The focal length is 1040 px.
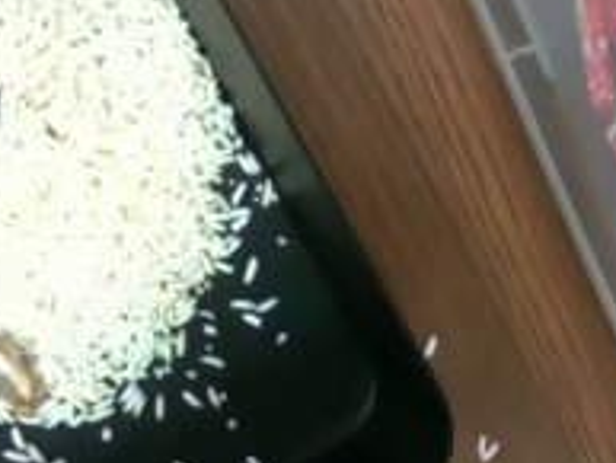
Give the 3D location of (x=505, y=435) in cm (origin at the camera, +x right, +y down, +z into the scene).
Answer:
(5.7, 5.9, 29.4)

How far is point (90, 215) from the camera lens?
0.262 metres

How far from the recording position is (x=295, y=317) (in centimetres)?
27.6

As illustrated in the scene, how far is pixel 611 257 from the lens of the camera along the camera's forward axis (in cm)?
28.6

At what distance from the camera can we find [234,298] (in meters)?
0.272

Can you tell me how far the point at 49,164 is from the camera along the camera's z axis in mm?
258

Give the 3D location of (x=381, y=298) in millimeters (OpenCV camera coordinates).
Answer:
(20, 17, 270)

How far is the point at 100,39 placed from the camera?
10.02 inches

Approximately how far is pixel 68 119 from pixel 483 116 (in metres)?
0.105

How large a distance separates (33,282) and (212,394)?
53mm

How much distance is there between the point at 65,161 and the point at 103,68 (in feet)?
0.078

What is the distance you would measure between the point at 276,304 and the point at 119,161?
0.053 m

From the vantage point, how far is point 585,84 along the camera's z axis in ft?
0.882

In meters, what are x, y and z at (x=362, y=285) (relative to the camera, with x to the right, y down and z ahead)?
(0.015, 0.014, 0.271)

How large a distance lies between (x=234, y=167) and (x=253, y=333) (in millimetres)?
44

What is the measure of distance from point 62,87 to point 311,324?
0.085 meters

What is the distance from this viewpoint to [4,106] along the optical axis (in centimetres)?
25.4

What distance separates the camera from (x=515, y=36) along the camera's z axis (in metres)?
0.272
